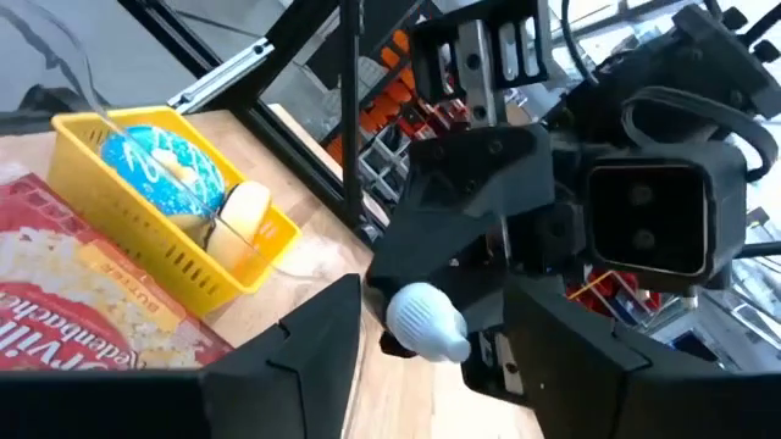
The gap from the gripper tips to the blue-iced donut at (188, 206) is around 8.0 inches.
For the fingertips to be even with the yellow basket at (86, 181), the arm must advance 5.0 inches.
Measured left/right from the fingertips, the yellow basket sits 7.6 inches left.
